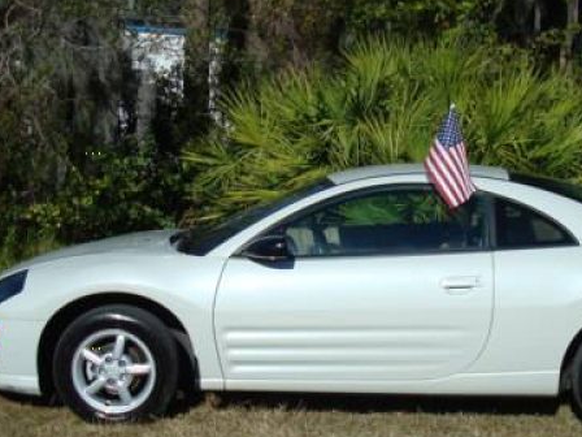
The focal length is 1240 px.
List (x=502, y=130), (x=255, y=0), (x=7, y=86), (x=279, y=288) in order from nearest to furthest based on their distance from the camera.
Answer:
(x=279, y=288) → (x=502, y=130) → (x=7, y=86) → (x=255, y=0)

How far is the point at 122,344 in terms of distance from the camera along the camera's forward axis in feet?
22.0

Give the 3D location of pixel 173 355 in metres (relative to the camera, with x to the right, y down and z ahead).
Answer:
(-0.62, 0.73, 6.62)

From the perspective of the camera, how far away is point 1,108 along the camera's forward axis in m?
12.3

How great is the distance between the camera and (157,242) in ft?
24.2

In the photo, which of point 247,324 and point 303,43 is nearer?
point 247,324

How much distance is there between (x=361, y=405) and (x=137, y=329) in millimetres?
1458

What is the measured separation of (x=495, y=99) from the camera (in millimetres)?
10593

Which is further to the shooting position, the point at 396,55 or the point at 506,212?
the point at 396,55

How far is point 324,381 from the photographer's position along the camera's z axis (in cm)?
665

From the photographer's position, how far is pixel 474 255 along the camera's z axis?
6560 millimetres

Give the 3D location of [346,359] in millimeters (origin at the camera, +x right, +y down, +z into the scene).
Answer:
(294, 750, 6593)

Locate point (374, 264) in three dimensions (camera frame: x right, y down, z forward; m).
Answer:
(0.44, 0.24, 6.59)

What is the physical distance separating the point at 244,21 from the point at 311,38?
2.69ft

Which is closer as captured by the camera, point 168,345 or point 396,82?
point 168,345

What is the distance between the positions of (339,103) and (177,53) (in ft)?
10.8

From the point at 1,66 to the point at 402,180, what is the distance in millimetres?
6615

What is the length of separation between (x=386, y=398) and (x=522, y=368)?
3.71 ft

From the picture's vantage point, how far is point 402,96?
36.0ft

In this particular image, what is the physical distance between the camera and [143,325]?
6.64 m

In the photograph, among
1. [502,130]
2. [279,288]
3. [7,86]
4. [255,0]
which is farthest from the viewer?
[255,0]

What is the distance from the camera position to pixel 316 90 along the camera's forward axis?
11356mm

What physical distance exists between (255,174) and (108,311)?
4397 millimetres
